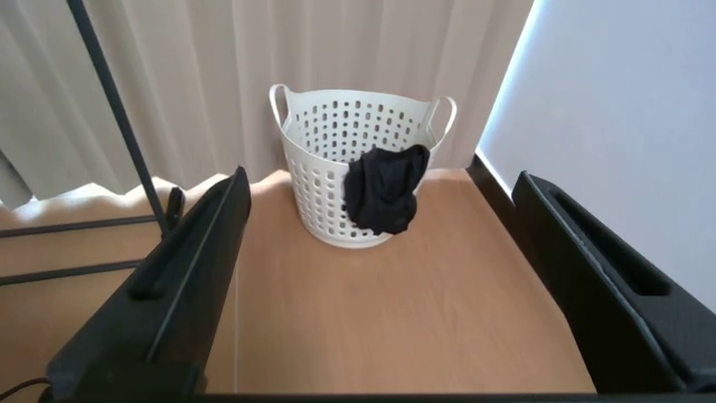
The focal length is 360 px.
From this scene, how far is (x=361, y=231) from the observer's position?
94.6 cm

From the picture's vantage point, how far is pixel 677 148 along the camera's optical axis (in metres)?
0.651

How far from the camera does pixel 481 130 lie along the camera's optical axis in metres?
1.195

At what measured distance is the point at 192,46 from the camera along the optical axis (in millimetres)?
901

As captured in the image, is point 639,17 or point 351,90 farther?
point 351,90

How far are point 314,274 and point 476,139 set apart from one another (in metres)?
0.700

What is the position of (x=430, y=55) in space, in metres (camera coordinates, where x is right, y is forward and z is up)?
(0.203, 0.990, 0.400)

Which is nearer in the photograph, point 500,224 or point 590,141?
point 590,141

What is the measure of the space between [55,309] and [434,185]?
3.611ft

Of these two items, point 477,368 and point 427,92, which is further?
point 427,92

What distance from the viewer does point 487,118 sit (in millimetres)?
1159

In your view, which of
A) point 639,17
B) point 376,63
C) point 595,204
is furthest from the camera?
point 376,63

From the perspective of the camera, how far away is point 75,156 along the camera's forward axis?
39.50 inches

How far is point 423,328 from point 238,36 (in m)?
0.813

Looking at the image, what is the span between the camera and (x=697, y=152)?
2.040 feet

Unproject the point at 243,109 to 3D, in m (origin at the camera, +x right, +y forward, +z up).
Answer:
(-0.301, 0.973, 0.249)

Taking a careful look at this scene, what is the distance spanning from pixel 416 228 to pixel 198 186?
686 millimetres

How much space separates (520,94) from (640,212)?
46.3 cm

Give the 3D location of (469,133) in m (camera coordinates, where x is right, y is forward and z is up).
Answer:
(0.375, 1.200, 0.226)

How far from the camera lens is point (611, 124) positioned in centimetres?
77.3

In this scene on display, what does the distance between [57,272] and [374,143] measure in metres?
0.898

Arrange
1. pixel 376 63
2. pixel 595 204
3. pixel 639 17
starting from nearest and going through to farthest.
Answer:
pixel 639 17 → pixel 595 204 → pixel 376 63

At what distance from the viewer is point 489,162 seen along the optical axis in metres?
1.208
